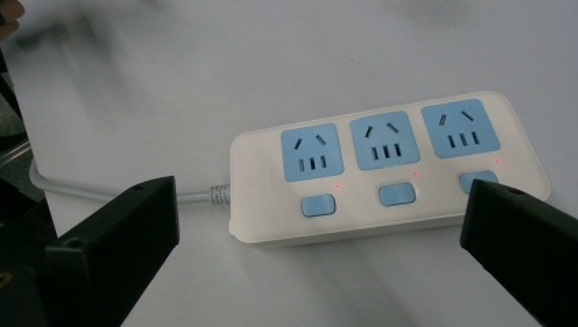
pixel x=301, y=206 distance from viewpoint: 16.3 cm.
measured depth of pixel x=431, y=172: 15.8 cm.
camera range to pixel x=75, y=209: 22.3 cm.
